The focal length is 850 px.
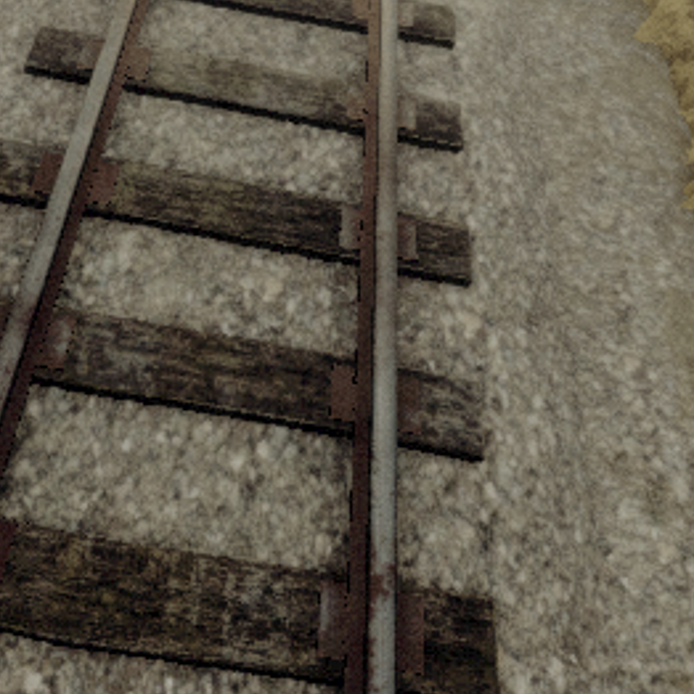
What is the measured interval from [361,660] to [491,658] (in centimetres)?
50

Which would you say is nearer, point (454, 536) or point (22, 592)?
point (22, 592)

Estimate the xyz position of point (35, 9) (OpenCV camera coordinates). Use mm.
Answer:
(-1884, -2041, 4849)

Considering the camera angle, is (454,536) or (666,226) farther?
(666,226)

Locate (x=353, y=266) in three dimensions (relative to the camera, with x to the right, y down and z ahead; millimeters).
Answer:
(5, -402, 4264)

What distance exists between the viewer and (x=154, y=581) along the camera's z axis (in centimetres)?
304

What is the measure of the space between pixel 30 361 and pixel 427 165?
2.51m

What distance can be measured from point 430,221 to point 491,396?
3.36 feet

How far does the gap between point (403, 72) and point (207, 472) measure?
3031mm

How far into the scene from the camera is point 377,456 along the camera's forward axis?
3392 millimetres

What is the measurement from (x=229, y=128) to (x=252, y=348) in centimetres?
152

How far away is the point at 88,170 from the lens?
4.09 metres

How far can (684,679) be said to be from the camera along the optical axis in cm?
363

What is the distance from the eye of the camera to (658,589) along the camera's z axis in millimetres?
3832

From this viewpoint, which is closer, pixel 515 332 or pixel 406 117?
pixel 515 332

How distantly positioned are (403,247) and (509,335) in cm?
66

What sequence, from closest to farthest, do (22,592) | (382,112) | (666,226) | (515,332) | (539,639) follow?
(22,592), (539,639), (515,332), (382,112), (666,226)

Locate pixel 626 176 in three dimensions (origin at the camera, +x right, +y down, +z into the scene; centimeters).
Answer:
(162, -103, 545)

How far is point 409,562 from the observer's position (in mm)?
3426

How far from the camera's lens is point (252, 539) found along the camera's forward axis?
3301 mm

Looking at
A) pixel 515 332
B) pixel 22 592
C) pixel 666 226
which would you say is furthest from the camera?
pixel 666 226

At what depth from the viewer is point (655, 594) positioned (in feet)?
12.5

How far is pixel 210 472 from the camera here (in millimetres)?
3409
